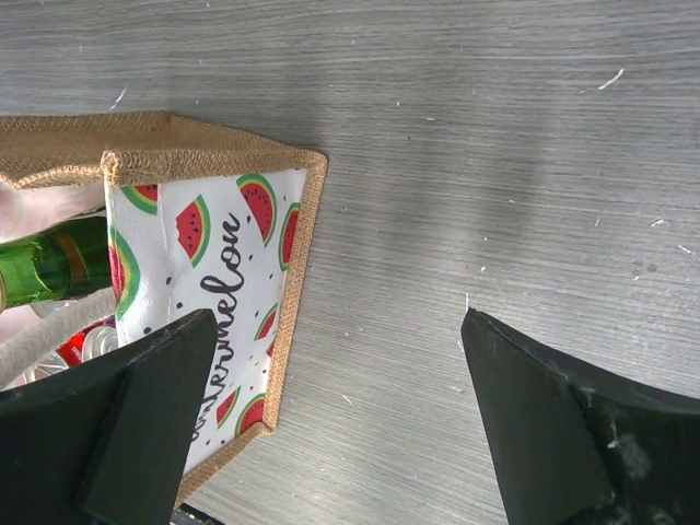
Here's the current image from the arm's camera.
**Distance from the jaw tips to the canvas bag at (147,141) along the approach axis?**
Roughly 0.157 meters.

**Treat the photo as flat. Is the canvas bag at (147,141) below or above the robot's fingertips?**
Above.

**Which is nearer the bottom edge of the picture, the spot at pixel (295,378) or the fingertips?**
The spot at pixel (295,378).

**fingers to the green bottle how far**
Roughly 0.123 meters.

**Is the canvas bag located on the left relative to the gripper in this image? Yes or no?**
Yes.

